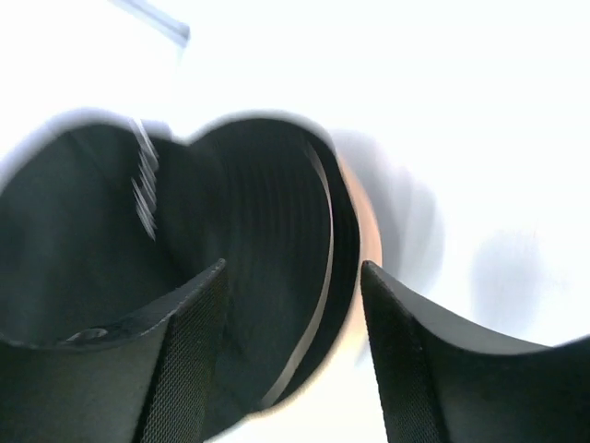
Input: whats closer to the camera the black hat at <267, 231> or the spot at <418, 296>
Output: the spot at <418, 296>
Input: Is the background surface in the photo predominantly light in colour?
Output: Yes
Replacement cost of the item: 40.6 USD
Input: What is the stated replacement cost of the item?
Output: 40.6 USD
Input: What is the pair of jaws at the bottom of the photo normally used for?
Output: Grasping and holding objects
Input: Compared with the spot at <295, 288>, is the spot at <135, 79> closer to the camera? (yes/no)
Output: no
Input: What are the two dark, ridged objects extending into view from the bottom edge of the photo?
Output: Gripper fingers
Input: 20 cm — is the spot at <452, 293> closer than that to the camera? (yes/no)
Output: no
Input: What is the Euclidean distance between the black hat at <267, 231> and the spot at <229, 149> in centimetres?
Output: ~8.7 cm
